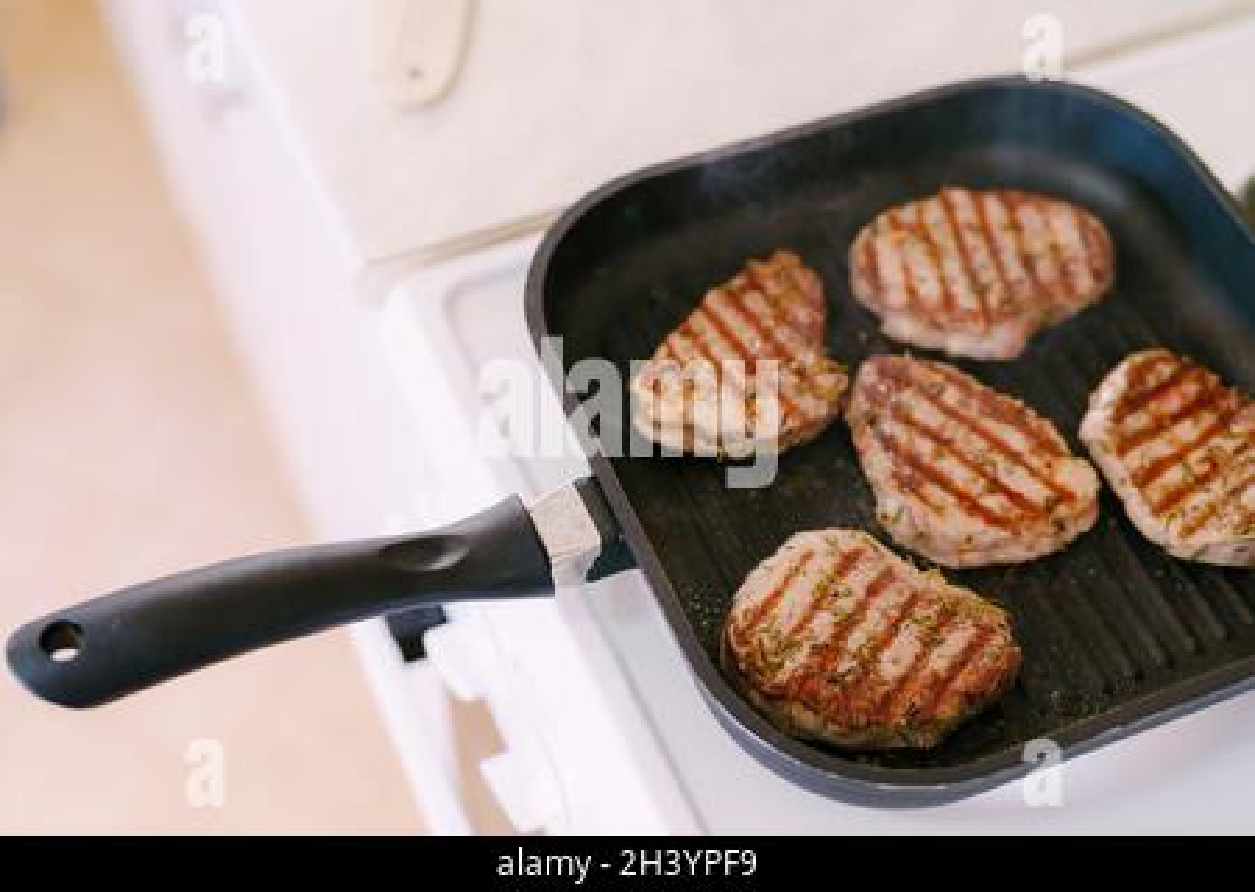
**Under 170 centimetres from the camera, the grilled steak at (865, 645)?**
Yes.

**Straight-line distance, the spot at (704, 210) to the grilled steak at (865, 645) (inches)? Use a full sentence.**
The distance separating the spot at (704, 210) and the grilled steak at (865, 645) is roughly 8 inches.

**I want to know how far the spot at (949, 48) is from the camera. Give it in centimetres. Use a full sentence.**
The spot at (949, 48) lies at roughly 92 centimetres from the camera.

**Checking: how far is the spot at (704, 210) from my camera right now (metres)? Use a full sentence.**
Along the camera's viewing axis, the spot at (704, 210) is 0.86 metres out.

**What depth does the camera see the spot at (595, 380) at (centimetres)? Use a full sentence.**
The range from the camera to the spot at (595, 380) is 82 centimetres.

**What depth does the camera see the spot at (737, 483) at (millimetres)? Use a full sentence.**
Seen from the camera, the spot at (737, 483) lies at a depth of 801 millimetres.

